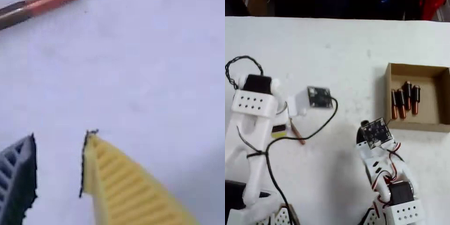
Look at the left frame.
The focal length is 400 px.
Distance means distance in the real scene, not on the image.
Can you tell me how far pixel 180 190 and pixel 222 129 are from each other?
4.7cm

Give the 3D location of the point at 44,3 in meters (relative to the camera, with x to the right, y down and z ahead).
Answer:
(-0.033, -0.053, 0.190)

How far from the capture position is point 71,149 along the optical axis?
233 millimetres

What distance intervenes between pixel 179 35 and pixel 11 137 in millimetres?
109

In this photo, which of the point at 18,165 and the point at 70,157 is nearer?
the point at 18,165

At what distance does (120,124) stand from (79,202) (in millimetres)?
61

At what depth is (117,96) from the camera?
21.9 centimetres

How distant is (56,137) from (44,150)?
0.012 meters

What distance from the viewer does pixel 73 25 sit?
19.9 cm

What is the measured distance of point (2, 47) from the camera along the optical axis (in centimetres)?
20.1

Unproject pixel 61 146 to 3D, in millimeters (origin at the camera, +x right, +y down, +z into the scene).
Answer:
(-30, 20, 232)

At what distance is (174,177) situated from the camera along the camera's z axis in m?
0.247

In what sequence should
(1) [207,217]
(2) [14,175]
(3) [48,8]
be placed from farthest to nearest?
1. (1) [207,217]
2. (3) [48,8]
3. (2) [14,175]

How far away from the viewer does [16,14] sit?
19.0 centimetres

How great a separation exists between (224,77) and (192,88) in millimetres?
17

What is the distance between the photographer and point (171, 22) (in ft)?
0.666

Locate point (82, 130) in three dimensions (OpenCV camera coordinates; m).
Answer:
(-0.017, 0.010, 0.228)

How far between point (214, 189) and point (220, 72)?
0.253 ft

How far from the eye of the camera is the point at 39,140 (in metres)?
0.229

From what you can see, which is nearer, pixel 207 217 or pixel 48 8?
pixel 48 8

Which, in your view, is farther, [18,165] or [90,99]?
[90,99]

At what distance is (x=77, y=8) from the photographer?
19.5 cm

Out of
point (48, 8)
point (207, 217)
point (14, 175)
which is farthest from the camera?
point (207, 217)
